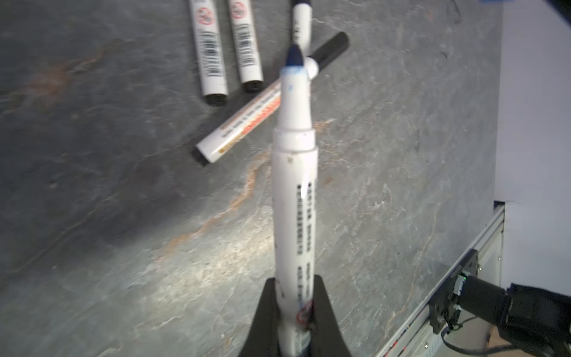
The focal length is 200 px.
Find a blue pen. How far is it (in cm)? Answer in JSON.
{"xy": [293, 191], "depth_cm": 5.7}
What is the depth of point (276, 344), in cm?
6.4
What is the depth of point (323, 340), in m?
0.062
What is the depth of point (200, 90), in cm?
13.1
